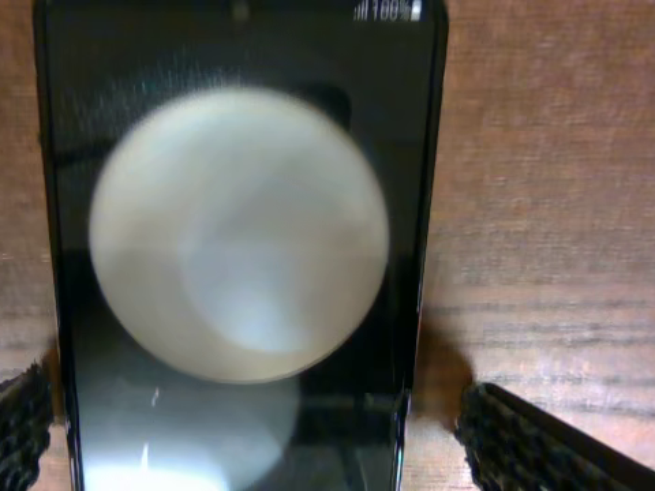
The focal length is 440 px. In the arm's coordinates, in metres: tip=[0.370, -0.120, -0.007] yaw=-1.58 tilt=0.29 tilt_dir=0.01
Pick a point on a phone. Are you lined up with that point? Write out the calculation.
Phone: pixel (172, 430)
Going straight down, the gripper lands at: (261, 398)
Offset right in the image: about -0.020 m
Offset up in the image: about -0.008 m
Image right, in the arm's axes = (cos(yaw), sin(yaw)) = (cos(-1.58), sin(-1.58)) = (-0.009, -1.000)
Image up, in the arm's axes = (-sin(yaw), cos(yaw)) = (1.000, -0.009)
Move = offset right * image right + offset up * image up = -0.020 * (-0.009, -1.000) + (-0.008) * (1.000, -0.009) = (-0.008, 0.020) m
Target = tip + move = (0.370, -0.120) + (-0.008, 0.020) = (0.362, -0.100) m
Length of the move = sqrt((-0.008)^2 + 0.020^2) = 0.022 m
Lined up (within 0.02 m)? 0.022 >= 0.02, so no
